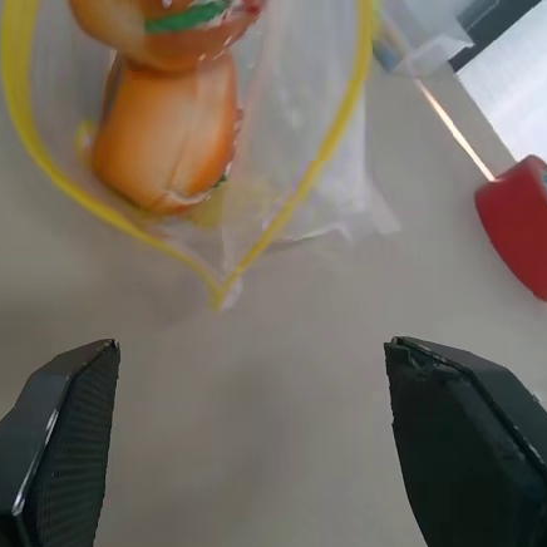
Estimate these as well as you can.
In this image, the depth of the orange snacks is roughly 14.3 centimetres.
The real width of the orange snacks is roughly 4.4 centimetres.
